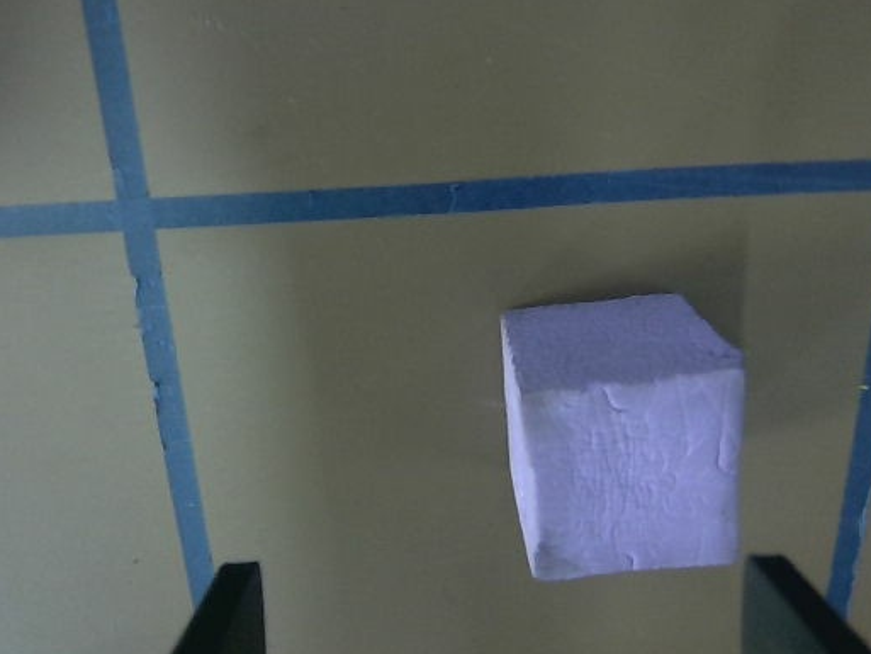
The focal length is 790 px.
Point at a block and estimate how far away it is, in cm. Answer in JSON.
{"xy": [622, 439], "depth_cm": 20.4}
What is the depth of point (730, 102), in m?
0.232
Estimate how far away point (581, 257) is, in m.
0.248
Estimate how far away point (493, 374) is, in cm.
26.2
